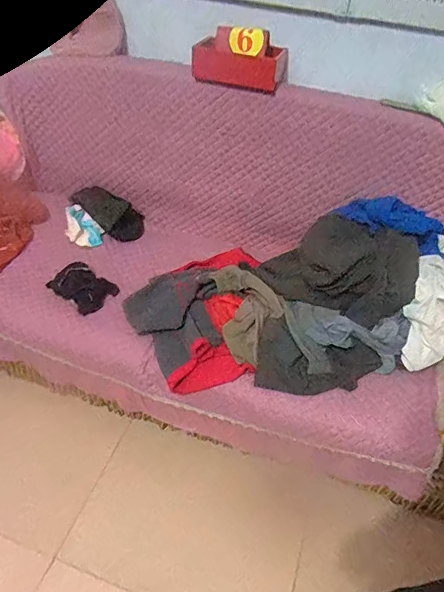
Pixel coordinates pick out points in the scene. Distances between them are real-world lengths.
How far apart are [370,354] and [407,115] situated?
2.142 feet

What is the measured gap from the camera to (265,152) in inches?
54.01

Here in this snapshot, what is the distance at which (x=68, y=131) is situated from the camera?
4.934 ft

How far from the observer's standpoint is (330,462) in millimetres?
1173

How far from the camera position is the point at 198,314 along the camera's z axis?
1.274 meters

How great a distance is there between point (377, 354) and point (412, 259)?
0.876ft

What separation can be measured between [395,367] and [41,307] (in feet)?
3.251

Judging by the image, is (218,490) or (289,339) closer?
(289,339)

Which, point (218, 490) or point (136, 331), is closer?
point (136, 331)

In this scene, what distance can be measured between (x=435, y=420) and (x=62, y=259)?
1.175 m

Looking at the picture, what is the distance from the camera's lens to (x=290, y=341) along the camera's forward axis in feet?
3.866

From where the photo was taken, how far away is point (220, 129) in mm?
1385

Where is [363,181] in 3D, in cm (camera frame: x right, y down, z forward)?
(41.8, -34.0, 133.0)

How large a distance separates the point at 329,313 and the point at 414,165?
1.641ft

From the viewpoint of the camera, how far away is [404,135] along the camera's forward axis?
4.100 ft

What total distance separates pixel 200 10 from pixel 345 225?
803mm

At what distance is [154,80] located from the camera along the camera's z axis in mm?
1371

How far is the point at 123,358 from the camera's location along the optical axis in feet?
3.984

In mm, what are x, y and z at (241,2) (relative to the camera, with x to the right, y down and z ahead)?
(56, -853, 1305)

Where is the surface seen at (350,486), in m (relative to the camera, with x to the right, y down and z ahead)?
(0.370, 0.549, 1.299)

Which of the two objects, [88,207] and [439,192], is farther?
[88,207]
